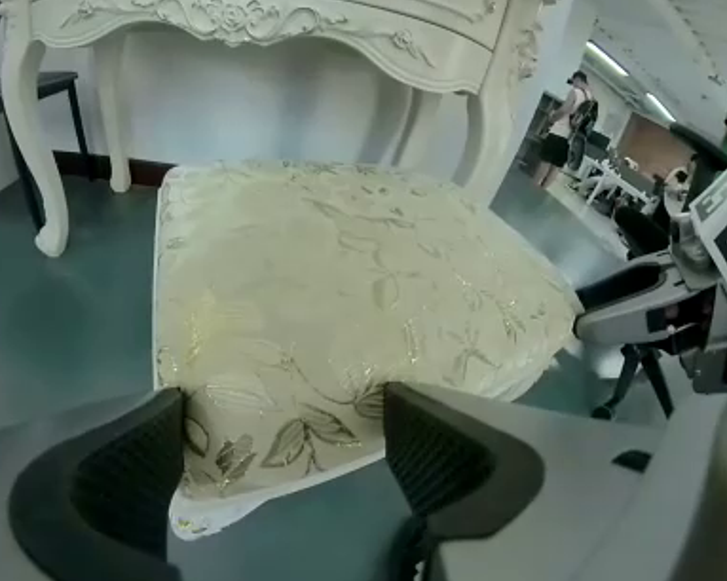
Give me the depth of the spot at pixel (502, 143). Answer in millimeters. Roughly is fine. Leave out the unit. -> 465
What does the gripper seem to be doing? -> Moving or gripping a chair
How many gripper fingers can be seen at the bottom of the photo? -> Two gripper fingers can be seen.
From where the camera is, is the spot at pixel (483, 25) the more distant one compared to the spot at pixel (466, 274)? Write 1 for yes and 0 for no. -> 1
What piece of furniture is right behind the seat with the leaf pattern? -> A white carved table
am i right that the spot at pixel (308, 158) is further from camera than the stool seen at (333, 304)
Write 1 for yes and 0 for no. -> 1
